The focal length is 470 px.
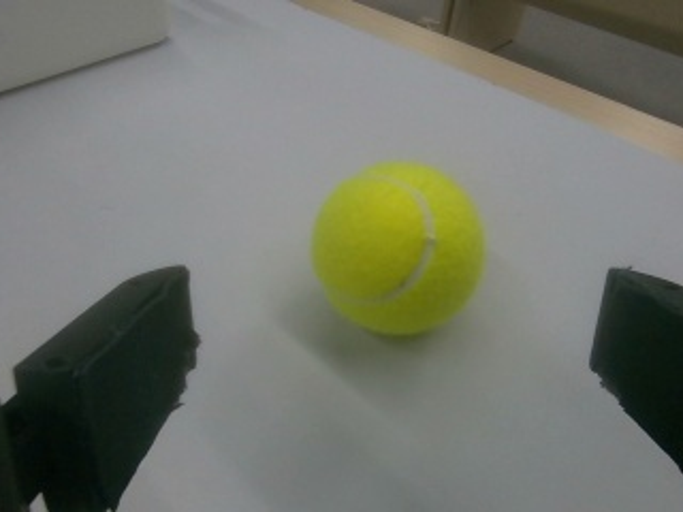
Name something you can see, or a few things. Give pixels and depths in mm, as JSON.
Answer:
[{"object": "ball", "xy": [400, 248], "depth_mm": 155}]

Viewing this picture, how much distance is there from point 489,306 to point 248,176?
0.484 feet

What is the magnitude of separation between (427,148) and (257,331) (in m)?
0.165

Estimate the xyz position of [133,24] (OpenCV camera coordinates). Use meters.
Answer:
(-0.151, -0.168, 0.336)

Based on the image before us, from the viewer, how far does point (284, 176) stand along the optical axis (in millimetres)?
265

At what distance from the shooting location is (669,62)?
199.4 centimetres

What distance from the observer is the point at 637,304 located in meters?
0.081

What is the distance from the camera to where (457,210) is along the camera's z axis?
16.0 cm

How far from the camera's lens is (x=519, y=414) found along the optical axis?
17.7 centimetres

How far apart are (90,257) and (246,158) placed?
0.101 meters

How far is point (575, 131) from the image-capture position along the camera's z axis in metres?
0.315

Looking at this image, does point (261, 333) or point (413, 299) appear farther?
point (261, 333)

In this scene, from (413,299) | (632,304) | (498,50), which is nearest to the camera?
(632,304)

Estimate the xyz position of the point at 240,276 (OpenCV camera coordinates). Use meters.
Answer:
(-0.047, 0.009, 0.216)

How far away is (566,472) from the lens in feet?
0.537

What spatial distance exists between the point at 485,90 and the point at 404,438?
273mm

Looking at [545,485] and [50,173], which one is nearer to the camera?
[545,485]

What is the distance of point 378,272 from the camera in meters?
0.157
